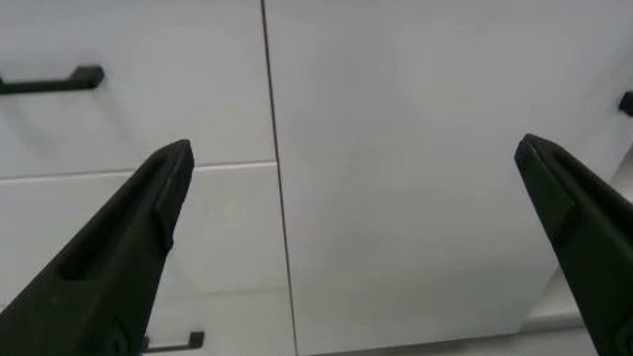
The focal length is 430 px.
- For this image, is the camera closer to the spot at pixel x=56, y=221 or not, when compared with the drawer fronts seen at x=106, y=16?
- nope
- For this image, determine the depth of the spot at pixel x=59, y=37. [meters] Answer in a sentence.
- That's 0.335 m.
- For the spot at pixel x=273, y=50 and the spot at pixel x=135, y=260, whose distance to the camera is larger? Tell me briefly.
- The spot at pixel x=273, y=50, by depth.
- Judging from the image, how far is the spot at pixel x=273, y=50 from the drawer fronts seen at x=106, y=16 in meters? Answer in a sentence.
- I get 0.128 m.
- Depth-wise, which is further back, the spot at pixel x=500, y=72 or the spot at pixel x=504, y=180? Tell me briefly.
- The spot at pixel x=504, y=180, I'd say.
- For this image, determine the depth of the spot at pixel x=140, y=269. [meters] Answer in a sentence.
- I'd estimate 0.094 m.
- What's the spatial distance between the spot at pixel x=504, y=180 and the spot at pixel x=140, y=269 in meters? Tell me briefly.
- About 0.463 m apart.
